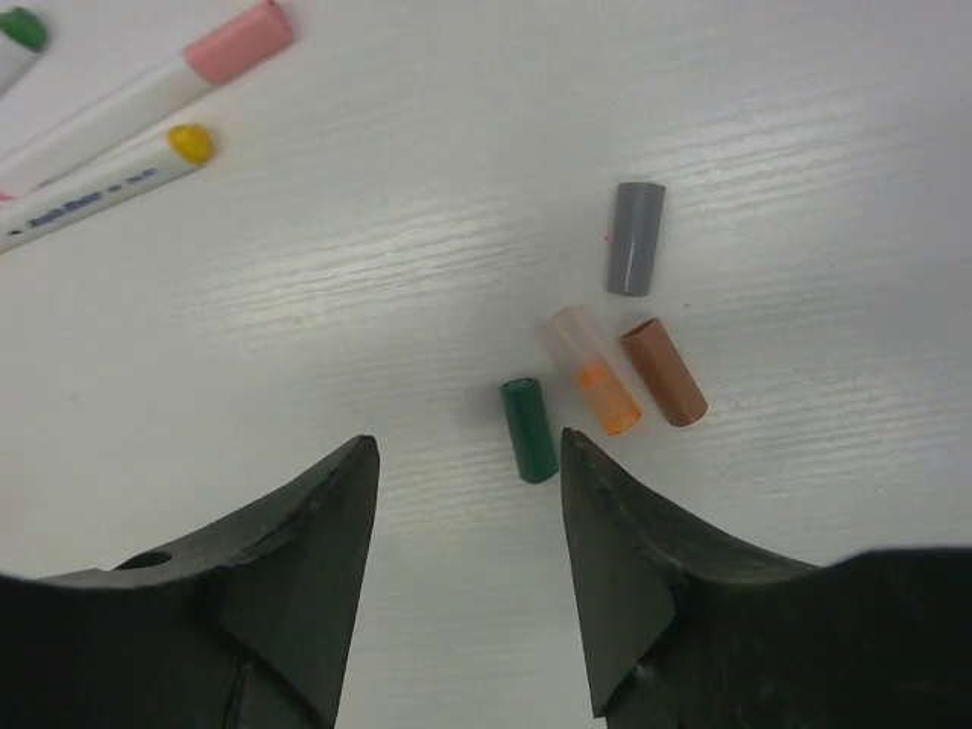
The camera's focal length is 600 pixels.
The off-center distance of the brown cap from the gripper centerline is 5.0 cm to the right.
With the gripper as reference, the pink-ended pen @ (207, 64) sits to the left.
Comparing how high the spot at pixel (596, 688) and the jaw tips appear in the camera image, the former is lower.
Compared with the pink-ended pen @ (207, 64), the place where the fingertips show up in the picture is lower.
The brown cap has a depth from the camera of 16.6 cm.
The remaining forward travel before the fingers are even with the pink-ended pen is 10.1 cm.
